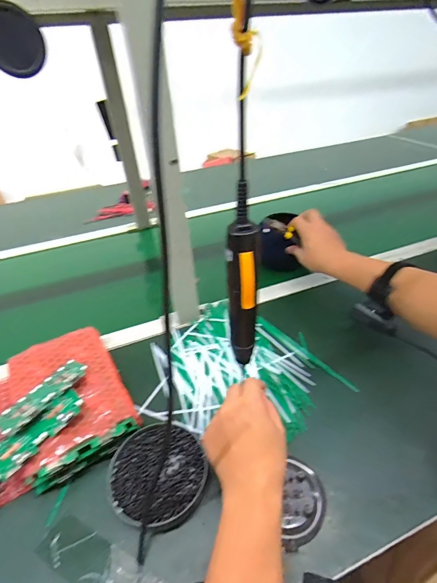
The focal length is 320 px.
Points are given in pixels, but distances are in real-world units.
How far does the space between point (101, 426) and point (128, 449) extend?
45mm

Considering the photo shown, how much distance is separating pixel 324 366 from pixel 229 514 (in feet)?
0.91

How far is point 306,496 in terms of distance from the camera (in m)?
0.36

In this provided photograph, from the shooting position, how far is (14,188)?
2.34m

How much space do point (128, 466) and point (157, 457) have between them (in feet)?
0.12

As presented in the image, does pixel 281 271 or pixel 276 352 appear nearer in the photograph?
pixel 276 352

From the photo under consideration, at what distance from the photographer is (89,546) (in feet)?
1.11

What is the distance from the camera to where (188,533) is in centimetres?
34.4

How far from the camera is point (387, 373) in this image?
0.49 meters

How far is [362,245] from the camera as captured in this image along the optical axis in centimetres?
129.8

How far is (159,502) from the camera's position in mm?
352

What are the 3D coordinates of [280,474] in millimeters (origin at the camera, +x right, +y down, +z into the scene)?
(62, 182, 317)

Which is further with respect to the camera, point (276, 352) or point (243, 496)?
point (276, 352)

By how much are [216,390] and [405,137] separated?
1.63m

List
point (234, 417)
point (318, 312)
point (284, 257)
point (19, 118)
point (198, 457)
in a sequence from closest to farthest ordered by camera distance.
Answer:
point (234, 417)
point (198, 457)
point (318, 312)
point (284, 257)
point (19, 118)

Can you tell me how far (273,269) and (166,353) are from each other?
30.8 centimetres

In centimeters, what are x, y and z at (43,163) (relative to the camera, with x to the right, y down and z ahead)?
(-121.1, -88.5, 226.6)

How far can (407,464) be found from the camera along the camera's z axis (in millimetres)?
459

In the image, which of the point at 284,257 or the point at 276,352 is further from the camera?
the point at 284,257

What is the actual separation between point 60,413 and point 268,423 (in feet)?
0.86

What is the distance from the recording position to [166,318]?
1.966 feet

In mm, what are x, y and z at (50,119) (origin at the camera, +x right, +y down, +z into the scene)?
(-1061, -1081, 2074)

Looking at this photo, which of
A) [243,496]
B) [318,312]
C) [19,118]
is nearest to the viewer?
[243,496]
